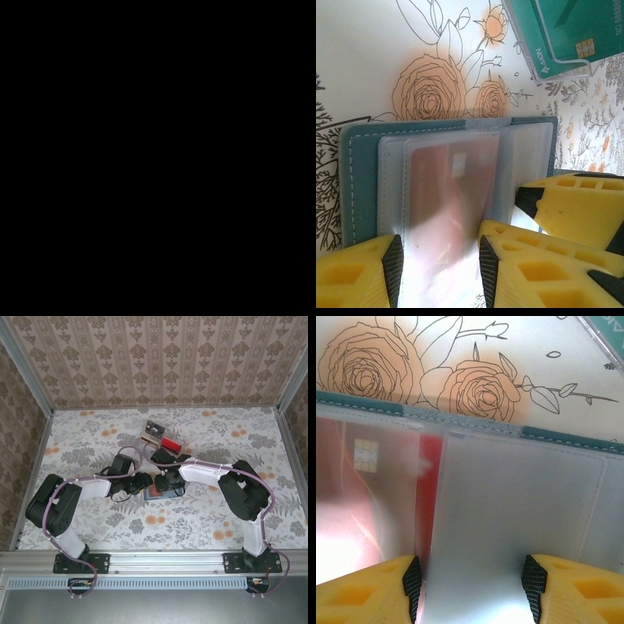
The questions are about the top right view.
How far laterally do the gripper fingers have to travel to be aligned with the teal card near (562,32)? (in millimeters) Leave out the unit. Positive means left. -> -64
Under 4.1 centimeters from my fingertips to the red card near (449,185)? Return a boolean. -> True
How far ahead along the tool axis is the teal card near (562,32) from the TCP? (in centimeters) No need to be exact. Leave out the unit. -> 8
